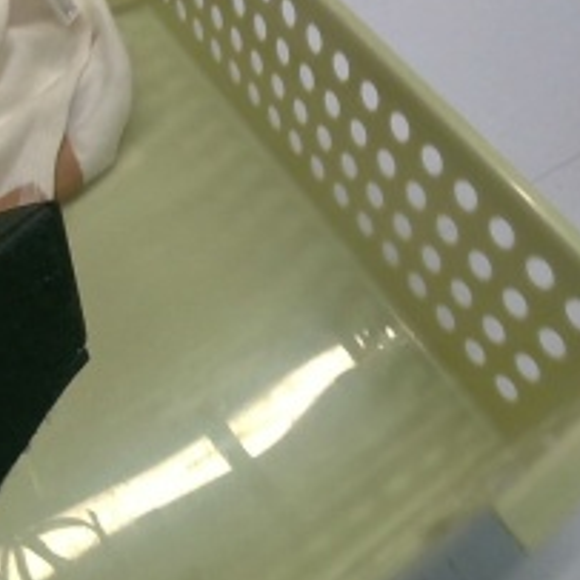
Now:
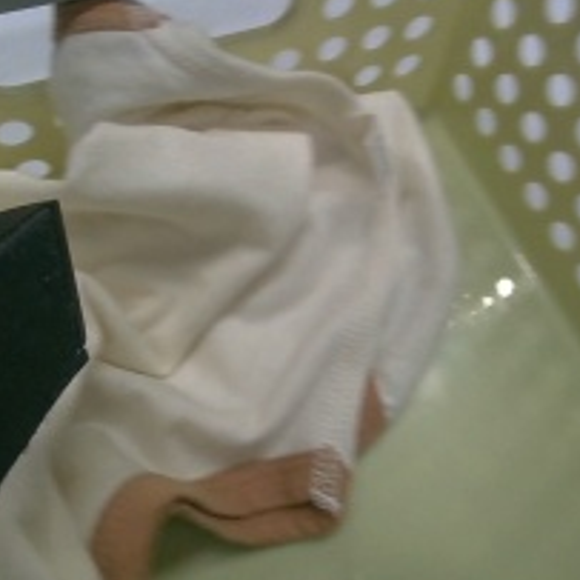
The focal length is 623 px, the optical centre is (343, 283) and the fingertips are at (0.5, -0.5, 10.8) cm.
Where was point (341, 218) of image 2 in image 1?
[44, 51]
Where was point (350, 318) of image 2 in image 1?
[45, 102]
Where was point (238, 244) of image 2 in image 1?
out of view
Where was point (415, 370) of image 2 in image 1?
[104, 139]
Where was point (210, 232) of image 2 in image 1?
out of view
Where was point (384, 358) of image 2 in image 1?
[76, 130]
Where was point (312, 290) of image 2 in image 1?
[22, 95]
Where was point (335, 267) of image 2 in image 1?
[41, 83]
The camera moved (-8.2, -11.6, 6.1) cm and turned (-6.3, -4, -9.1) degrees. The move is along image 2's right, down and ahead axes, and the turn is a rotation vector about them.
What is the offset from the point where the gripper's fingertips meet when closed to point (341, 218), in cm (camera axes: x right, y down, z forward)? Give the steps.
Match in image 1: (44, 51)
Lens distortion: small
Corrected for the turn = (44, 51) rotated by (6.3, 4, 9.1) degrees = (128, -65)
Parallax in y = -65 - 218 = -283 px
Pixels from centre = -65 - 283 = -348 px
Depth = (focal length * move down - pixels from centre * move ahead) / parallax = (623 * (-11.6) - (-348) * 6.1) / (-283) = (-7226.8 - (-2122.8)) / (-283) = -5104 / (-283) = 18.0 cm
Right of the camera = (x - centre x) * depth / focal length = (341 - 343) * 18.0 / 623 = -0.1 cm
Down from the camera = (y - centre y) * depth / focal length = (218 - 283) * 18.0 / 623 = -1.9 cm
From the fingertips = (right, down, depth) - fingertips = (-0.1, -1.9, 18.0) - (0.5, -0.5, 10.8) = (-0.6, -1.4, 7.2) cm
Between the fingers? no
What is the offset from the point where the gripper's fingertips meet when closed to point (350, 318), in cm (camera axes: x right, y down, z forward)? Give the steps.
Match in image 1: (45, 102)
Lens distortion: small
Corrected for the turn = (45, 102) rotated by (6.3, 4, 9.1) degrees = (123, -11)
Parallax in y = -11 - 318 = -329 px
Pixels from centre = -11 - 283 = -294 px
Depth = (focal length * move down - pixels from centre * move ahead) / parallax = (623 * (-11.6) - (-294) * 6.1) / (-329) = (-7226.8 - (-1793.4)) / (-329) = -5433.4 / (-329) = 16.5 cm
Right of the camera = (x - centre x) * depth / focal length = (350 - 343) * 16.5 / 623 = 0.2 cm
Down from the camera = (y - centre y) * depth / focal length = (318 - 283) * 16.5 / 623 = 0.9 cm
From the fingertips = (right, down, depth) - fingertips = (0.2, 0.9, 16.5) - (0.5, -0.5, 10.8) = (-0.3, 1.4, 5.7) cm
Between the fingers? no
